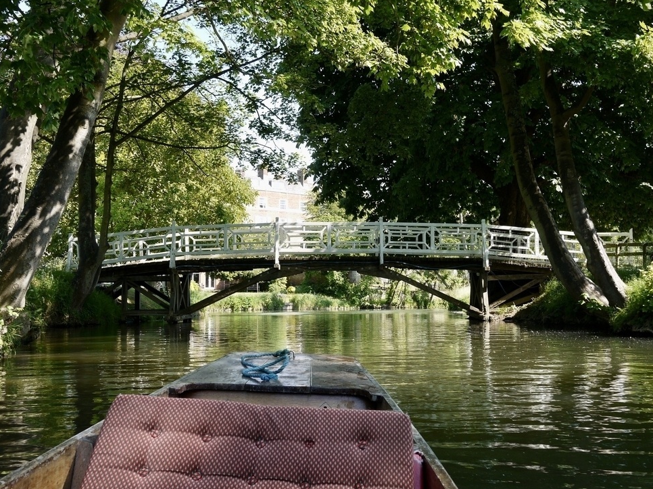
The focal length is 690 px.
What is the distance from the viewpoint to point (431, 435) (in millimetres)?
5551

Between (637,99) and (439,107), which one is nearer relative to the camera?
(637,99)

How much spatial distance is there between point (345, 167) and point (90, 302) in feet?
30.5

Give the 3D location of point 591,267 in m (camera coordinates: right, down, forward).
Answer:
(6.13, 0.52, 15.95)

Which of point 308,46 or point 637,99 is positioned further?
point 637,99

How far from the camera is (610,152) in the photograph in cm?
2014

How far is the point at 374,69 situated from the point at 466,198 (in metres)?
11.3

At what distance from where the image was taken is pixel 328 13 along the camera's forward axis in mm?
12022

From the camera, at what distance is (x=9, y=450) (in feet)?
16.3

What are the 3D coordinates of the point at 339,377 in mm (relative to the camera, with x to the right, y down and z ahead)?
(91, 926, 4780)

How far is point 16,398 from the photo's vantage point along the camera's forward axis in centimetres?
733

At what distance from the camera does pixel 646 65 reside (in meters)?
13.2

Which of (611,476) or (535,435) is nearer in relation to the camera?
(611,476)

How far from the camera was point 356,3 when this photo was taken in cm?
1123

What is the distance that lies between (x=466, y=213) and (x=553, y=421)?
26718 millimetres

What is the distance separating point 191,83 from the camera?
56.9 feet

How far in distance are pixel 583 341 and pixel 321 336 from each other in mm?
6009

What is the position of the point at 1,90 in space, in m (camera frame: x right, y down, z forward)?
(-3.96, -1.88, 8.37)

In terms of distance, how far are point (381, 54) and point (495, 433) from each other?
8.29 metres

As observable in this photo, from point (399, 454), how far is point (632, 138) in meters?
20.4

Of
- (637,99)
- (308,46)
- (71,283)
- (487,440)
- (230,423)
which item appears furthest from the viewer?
(71,283)

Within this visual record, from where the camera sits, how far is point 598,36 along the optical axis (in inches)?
533

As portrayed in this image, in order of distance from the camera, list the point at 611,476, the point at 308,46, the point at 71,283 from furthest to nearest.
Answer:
the point at 71,283
the point at 308,46
the point at 611,476
